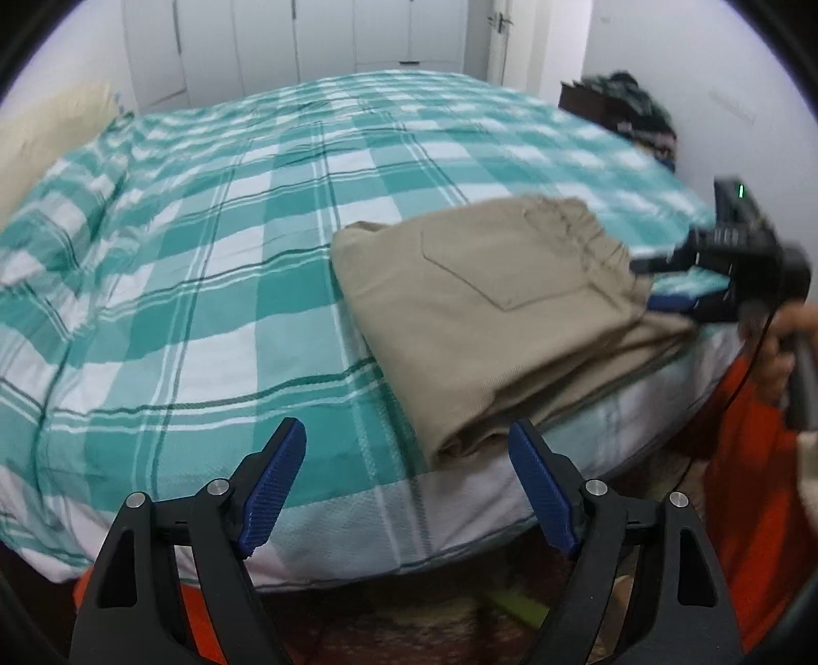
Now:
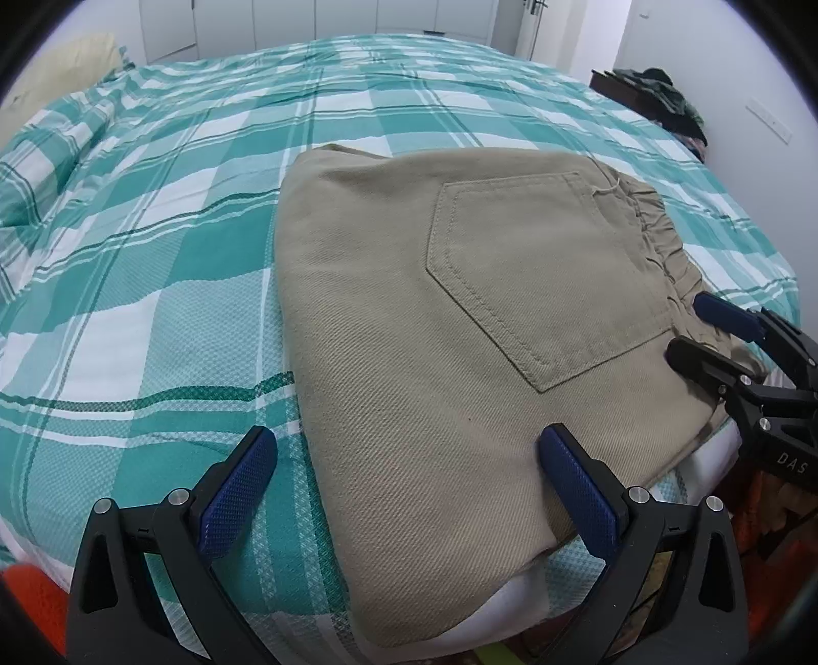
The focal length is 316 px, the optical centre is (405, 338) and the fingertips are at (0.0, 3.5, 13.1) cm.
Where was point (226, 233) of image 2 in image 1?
[291, 279]
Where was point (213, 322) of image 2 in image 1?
[304, 339]
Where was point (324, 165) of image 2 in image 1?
[357, 238]
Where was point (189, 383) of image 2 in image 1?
[298, 376]
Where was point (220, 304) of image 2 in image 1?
[305, 328]
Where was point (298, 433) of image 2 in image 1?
[377, 387]
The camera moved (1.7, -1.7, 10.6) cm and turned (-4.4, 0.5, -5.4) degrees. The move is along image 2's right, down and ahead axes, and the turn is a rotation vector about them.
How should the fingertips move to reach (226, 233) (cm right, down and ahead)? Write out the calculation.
Match in image 1: (291, 279)
Lens distortion: too large to triangulate
Depth ≈ 18.6 cm
Right of the camera ≈ -12.5 cm
Down from the camera ≈ -7.4 cm
Offset = (right, down, depth) − fingertips = (-12.5, -7.4, 18.6) − (0.0, 3.5, 13.1) = (-12.5, -10.9, 5.5) cm
If I closed now, would that point be between the fingertips? no
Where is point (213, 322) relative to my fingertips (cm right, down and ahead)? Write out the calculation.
Match in image 1: (304, 339)
Lens distortion: too large to triangulate
Depth ≈ 14.3 cm
Right of the camera ≈ -10.0 cm
Down from the camera ≈ -0.9 cm
Offset = (right, down, depth) − fingertips = (-10.0, -0.9, 14.3) − (0.0, 3.5, 13.1) = (-10.0, -4.4, 1.2) cm
If I closed now, would that point be between the fingertips? no
